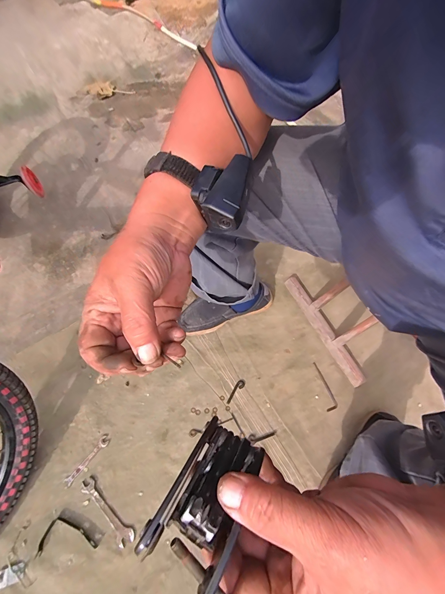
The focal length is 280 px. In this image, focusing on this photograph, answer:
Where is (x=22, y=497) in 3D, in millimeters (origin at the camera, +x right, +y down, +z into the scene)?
(-411, 411, 569)

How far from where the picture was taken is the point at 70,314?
2.628 feet

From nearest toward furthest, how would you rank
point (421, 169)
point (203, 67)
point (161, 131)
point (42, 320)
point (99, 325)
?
point (421, 169) → point (99, 325) → point (203, 67) → point (42, 320) → point (161, 131)

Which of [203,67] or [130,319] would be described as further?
[203,67]

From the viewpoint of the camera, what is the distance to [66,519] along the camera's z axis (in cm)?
55.2

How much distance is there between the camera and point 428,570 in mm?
129

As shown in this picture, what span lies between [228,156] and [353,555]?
0.30 m

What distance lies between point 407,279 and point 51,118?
1640mm

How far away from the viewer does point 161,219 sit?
24.3 centimetres

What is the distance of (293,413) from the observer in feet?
2.11

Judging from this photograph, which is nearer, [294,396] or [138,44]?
[294,396]

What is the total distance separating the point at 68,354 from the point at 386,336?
2.727 ft

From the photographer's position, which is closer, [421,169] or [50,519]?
[421,169]

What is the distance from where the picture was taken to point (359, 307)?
76.3 cm

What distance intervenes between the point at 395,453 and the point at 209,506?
0.42 meters

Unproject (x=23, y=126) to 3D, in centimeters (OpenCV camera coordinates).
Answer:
(-90.7, -77.5, 126.5)

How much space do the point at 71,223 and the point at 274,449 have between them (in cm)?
99.3

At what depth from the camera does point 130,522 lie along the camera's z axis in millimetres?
549

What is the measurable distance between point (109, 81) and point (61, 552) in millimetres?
1755

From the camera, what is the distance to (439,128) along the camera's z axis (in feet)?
0.49

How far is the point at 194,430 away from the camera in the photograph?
0.63 meters

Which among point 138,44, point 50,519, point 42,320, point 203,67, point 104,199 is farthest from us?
point 138,44

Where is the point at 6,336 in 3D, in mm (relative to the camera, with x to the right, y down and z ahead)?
(-601, 110, 773)
